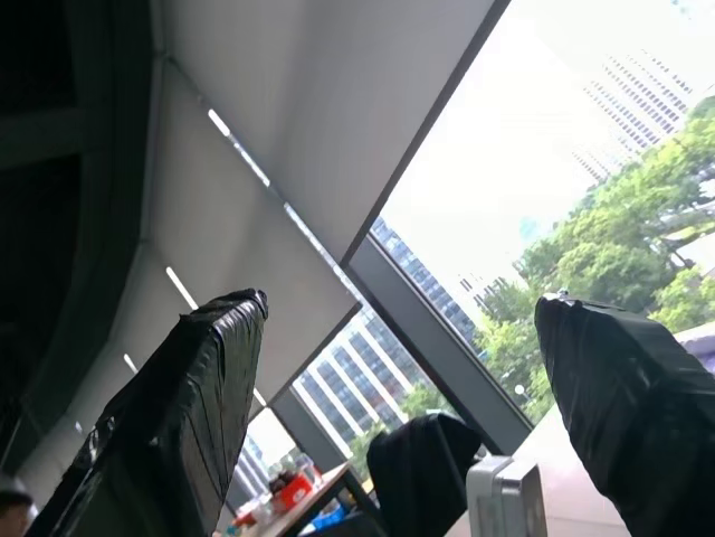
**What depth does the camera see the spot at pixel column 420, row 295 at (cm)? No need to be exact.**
151 cm.

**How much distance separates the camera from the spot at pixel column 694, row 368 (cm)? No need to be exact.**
6 cm.

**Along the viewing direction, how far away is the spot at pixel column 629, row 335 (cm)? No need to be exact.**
7 cm.

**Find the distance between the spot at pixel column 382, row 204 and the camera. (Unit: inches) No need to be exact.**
47 in.

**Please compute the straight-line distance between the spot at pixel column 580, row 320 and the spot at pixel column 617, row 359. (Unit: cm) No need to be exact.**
1 cm.

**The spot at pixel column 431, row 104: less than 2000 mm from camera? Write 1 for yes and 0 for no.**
1

